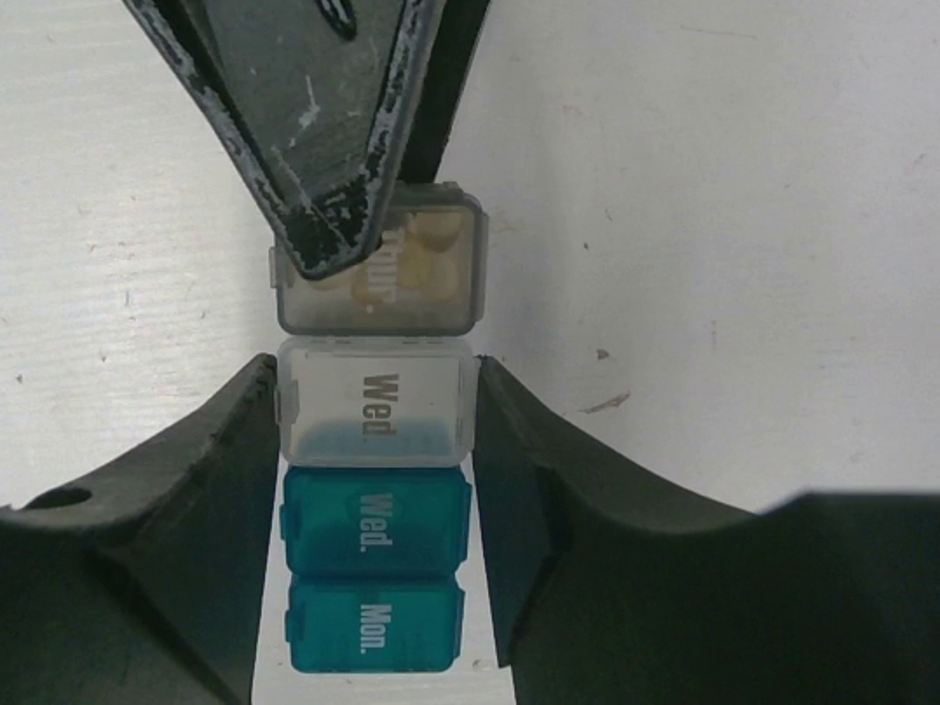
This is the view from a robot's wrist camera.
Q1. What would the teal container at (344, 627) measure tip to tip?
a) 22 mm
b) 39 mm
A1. b) 39 mm

